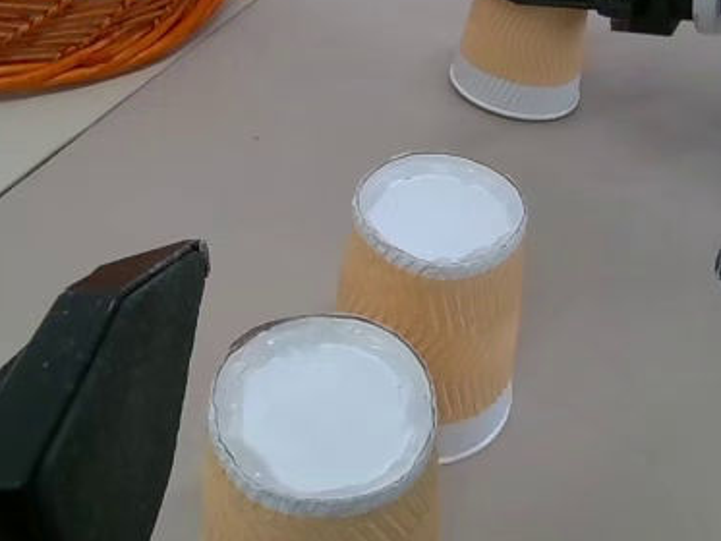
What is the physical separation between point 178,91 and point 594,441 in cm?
26.9

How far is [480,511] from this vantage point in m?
0.240

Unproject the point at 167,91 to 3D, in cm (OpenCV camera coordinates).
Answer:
(-10.0, -9.3, 39.5)

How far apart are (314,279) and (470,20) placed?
6.82 inches

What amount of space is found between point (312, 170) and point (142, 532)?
0.285 metres

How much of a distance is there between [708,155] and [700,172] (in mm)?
16

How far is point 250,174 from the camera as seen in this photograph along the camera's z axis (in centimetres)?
35.3

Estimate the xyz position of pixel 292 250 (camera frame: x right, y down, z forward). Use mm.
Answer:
(-28, -9, 319)

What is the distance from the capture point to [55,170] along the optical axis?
348 millimetres

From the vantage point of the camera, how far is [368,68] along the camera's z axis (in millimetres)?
420

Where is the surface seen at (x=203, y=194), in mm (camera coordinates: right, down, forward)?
(-70, -34, 341)

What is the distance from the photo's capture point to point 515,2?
354 mm

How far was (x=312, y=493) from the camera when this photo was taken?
152 mm

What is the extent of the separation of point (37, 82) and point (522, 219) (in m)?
0.270

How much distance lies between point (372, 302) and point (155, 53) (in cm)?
25.3

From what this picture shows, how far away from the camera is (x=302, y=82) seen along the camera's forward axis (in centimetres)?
40.7

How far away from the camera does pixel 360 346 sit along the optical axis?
0.575 feet

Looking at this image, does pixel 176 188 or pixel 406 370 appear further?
pixel 176 188

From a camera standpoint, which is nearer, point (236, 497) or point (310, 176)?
point (236, 497)

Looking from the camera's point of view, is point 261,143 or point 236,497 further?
point 261,143

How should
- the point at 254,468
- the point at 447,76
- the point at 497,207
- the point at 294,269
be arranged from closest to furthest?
the point at 254,468, the point at 497,207, the point at 294,269, the point at 447,76

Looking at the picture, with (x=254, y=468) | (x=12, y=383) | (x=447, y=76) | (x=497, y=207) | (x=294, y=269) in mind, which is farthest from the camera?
(x=447, y=76)

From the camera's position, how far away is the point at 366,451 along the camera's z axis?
0.520 ft
